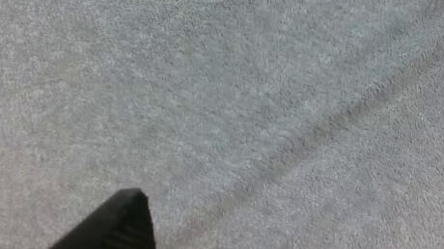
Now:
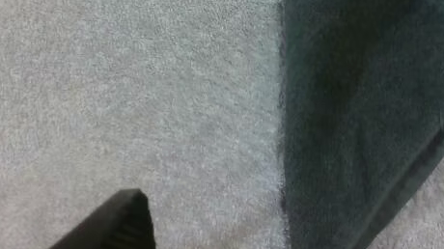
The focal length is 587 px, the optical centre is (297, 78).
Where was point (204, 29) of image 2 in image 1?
[143, 30]
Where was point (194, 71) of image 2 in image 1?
[134, 73]
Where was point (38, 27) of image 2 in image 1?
out of view
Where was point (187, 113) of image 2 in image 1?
[128, 116]
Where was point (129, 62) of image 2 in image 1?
[66, 65]
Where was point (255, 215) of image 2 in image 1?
[200, 217]
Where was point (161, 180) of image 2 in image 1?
[102, 186]
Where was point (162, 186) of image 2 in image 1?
[103, 192]
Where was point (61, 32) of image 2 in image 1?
out of view
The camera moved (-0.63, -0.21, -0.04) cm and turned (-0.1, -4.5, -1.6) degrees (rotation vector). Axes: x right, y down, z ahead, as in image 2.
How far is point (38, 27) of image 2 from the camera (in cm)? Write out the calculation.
Match in image 1: out of view, so can't triangulate
Depth by eye ~ 36.5 cm
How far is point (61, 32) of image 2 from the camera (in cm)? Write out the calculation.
Match in image 1: out of view, so can't triangulate
Depth by eye ~ 36.5 cm
